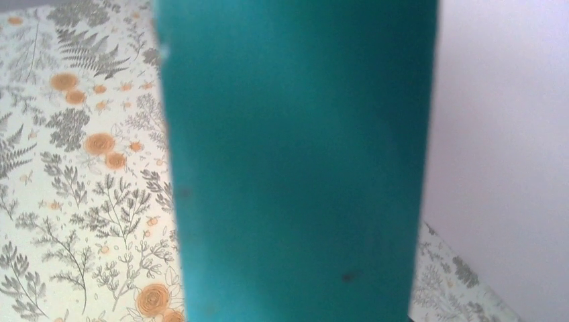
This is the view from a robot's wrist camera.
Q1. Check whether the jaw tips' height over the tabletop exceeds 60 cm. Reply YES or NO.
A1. NO

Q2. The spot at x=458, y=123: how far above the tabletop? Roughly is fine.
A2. 19 cm

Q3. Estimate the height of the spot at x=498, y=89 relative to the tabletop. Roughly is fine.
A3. 26 cm

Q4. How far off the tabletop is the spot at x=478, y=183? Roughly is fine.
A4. 14 cm

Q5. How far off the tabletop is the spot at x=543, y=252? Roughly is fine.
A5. 13 cm

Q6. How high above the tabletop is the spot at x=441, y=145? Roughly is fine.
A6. 14 cm

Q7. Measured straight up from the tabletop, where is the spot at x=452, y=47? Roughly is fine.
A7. 27 cm

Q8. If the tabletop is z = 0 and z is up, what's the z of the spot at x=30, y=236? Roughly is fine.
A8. 0 cm

